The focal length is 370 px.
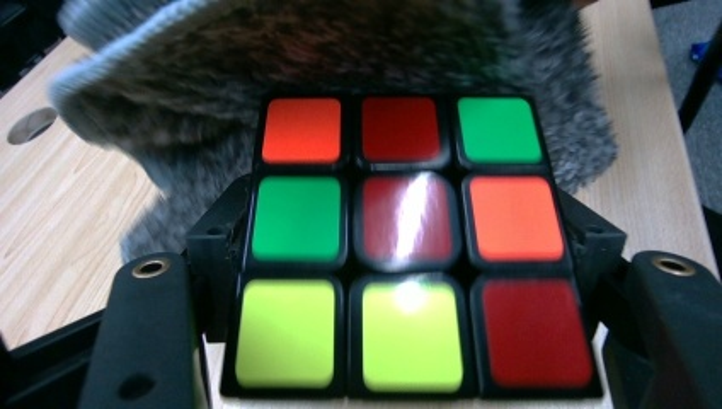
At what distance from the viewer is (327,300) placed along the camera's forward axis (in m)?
0.07

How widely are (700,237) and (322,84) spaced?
0.643 feet

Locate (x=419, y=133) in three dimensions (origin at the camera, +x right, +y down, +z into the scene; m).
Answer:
(0.013, -0.016, 0.084)

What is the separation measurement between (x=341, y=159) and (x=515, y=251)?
0.134 feet

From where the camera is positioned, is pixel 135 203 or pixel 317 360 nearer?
pixel 317 360

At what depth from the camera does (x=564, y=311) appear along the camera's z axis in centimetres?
6.7

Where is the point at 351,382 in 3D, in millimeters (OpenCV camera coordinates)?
(-2, 31, 64)

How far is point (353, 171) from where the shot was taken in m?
0.08

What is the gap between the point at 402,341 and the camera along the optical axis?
66mm

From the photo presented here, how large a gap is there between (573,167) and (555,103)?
0.02m

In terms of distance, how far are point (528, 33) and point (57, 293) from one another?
290mm

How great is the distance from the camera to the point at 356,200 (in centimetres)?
7.8

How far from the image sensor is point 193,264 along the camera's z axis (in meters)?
0.07

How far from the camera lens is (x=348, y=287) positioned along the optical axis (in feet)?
0.23

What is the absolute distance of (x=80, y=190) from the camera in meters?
0.28

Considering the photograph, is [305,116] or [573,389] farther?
[305,116]

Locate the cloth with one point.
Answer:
[324,51]

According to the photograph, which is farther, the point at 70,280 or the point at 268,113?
the point at 70,280
